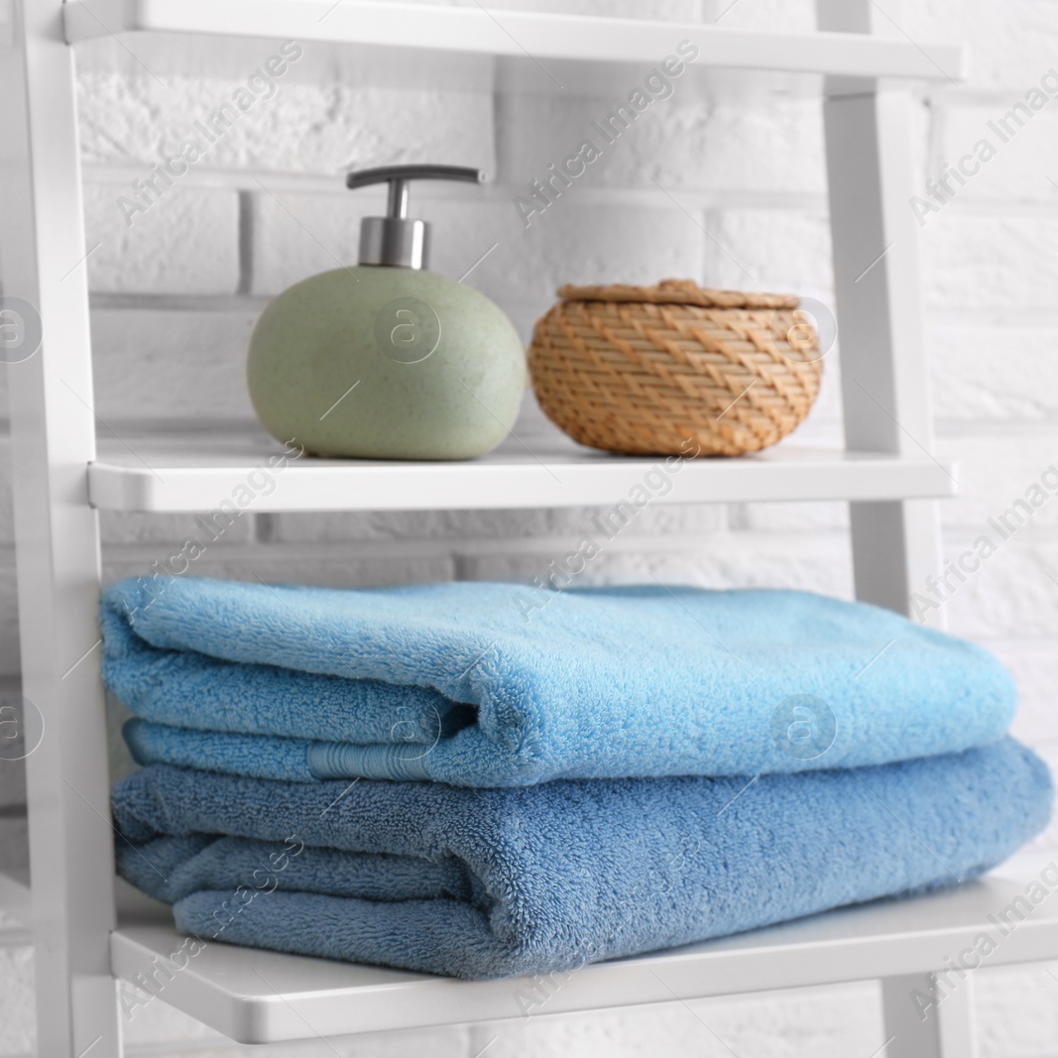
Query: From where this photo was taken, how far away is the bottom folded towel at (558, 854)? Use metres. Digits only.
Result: 1.005
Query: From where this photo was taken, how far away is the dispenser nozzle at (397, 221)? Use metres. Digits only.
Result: 1.141
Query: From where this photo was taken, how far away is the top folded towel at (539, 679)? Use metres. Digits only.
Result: 0.995
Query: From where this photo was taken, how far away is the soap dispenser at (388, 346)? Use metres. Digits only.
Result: 1.105
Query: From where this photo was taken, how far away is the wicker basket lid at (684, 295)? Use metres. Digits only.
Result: 1.160
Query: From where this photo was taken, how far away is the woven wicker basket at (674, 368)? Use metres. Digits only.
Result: 1.153
